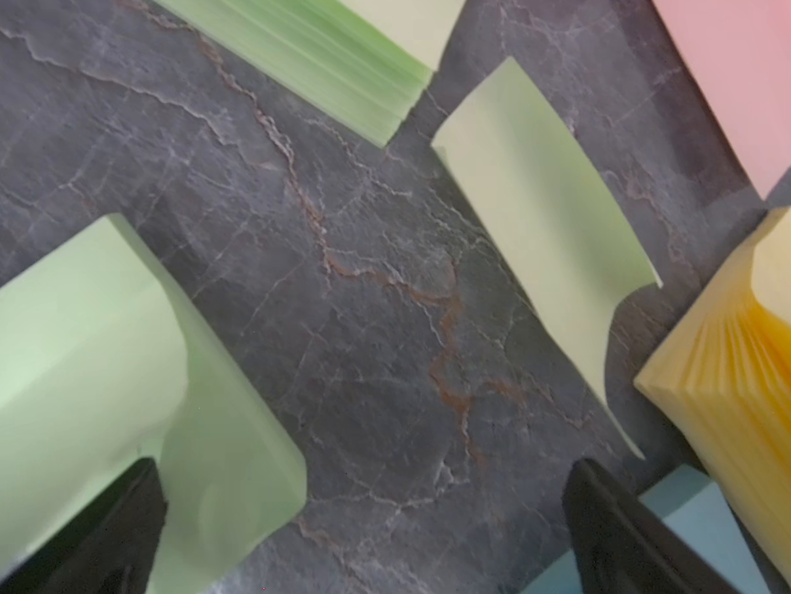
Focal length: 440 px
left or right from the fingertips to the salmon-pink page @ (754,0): Right
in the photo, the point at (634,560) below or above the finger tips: Below
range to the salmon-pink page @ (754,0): 16.0 centimetres
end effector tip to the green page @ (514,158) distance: 9.5 centimetres
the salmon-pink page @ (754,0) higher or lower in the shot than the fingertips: Higher
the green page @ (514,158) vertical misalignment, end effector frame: Up: 4.6 centimetres
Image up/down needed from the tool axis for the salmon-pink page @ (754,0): Up
